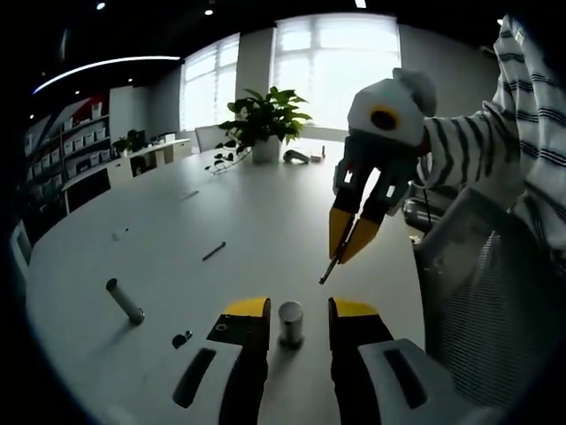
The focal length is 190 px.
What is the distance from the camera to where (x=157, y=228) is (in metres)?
0.292

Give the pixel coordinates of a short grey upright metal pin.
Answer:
(291, 323)

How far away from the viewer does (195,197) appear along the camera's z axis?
0.418 m

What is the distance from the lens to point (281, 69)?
2058mm

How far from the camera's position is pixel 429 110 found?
15.1cm

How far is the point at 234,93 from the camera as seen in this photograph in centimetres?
233.9

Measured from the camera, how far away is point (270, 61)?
6.425ft

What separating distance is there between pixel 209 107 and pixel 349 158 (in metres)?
3.621

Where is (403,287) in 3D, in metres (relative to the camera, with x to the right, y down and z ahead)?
(0.136, 0.088, 0.195)

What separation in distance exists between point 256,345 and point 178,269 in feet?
0.649

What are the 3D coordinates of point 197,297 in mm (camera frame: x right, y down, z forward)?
(-109, 89, 174)

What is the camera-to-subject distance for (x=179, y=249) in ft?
0.810

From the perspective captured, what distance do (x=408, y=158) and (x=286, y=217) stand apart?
0.763ft

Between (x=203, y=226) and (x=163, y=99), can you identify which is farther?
(x=163, y=99)

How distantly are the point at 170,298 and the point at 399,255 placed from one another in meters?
0.317

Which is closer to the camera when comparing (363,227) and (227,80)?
(363,227)

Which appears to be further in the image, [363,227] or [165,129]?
[165,129]

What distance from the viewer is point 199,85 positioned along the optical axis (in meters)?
2.596
